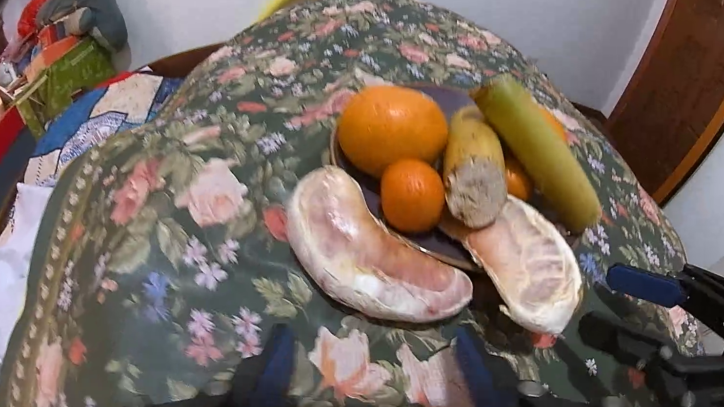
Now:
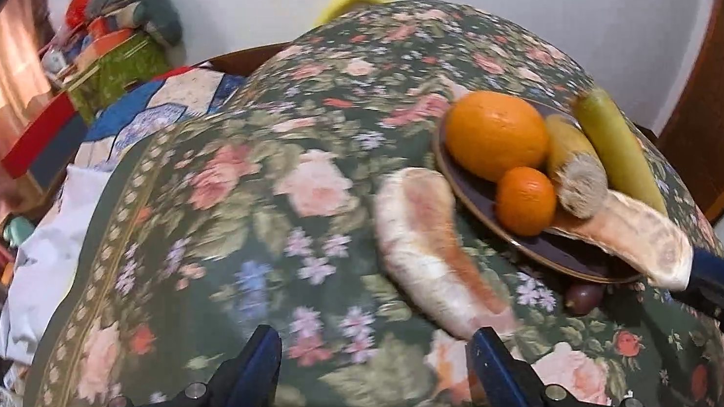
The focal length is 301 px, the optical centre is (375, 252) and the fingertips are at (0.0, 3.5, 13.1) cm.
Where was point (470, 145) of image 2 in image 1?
[362, 143]
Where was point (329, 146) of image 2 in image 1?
[232, 154]
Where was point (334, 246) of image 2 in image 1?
[225, 251]
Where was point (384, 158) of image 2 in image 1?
[280, 161]
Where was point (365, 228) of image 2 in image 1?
[256, 231]
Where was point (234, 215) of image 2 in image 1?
[142, 229]
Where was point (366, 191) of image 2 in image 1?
[259, 195]
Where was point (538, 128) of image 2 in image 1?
[438, 124]
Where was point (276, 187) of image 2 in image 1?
[176, 200]
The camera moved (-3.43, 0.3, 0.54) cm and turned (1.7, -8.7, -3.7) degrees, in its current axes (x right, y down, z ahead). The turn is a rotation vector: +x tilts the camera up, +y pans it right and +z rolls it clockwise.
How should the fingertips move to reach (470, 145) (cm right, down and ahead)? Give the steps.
Match in image 1: (362, 143)
Lens distortion: too large to triangulate
Depth by eye ≈ 15.2 cm
Right of the camera ≈ 5.2 cm
Down from the camera ≈ -5.8 cm
From the fingertips = (right, down, depth) − fingertips = (5.2, -5.8, 15.2) − (0.0, 3.5, 13.1) = (5.2, -9.3, 2.1) cm
Is that point where the fingertips would close? no
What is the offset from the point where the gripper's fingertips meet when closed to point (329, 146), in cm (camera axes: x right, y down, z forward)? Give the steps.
Match in image 1: (232, 154)
Lens distortion: too large to triangulate
Depth by eye ≈ 18.5 cm
Right of the camera ≈ -3.0 cm
Down from the camera ≈ -6.8 cm
From the fingertips = (right, down, depth) − fingertips = (-3.0, -6.8, 18.5) − (0.0, 3.5, 13.1) = (-3.0, -10.3, 5.4) cm
Is that point where the fingertips would close? no
